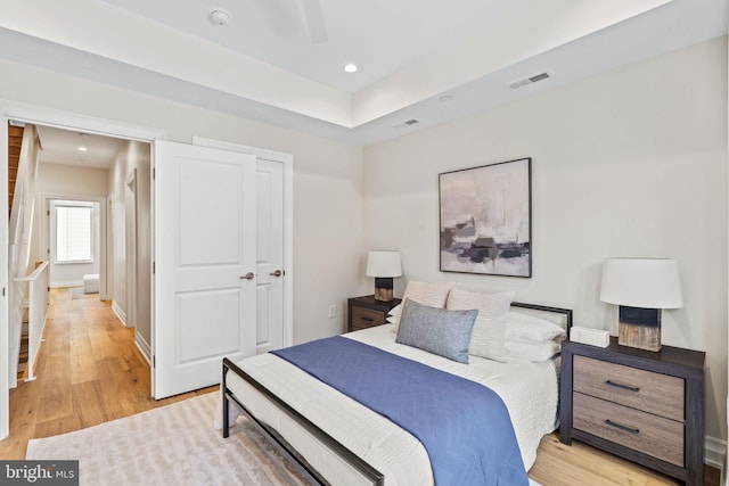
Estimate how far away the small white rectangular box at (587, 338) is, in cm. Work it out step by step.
Edge pixels: (569, 333), (609, 340)
Physical size ≈ 25.7 cm
Size in the image = √((609 - 569)² + (340 - 333)²) = 41 px
Focal length ≈ 360 px
Depth = focal length · physical size / size in the image = 360 · 25.7 / 41 = 225.7 cm
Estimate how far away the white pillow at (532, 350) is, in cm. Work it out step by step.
Edge pixels: (506, 351), (559, 351)
Physical size ≈ 36.8 cm
Size in the image = 559 - 506 = 53 px
Depth = focal length · physical size / size in the image = 360 · 36.8 / 53 = 250.0 cm
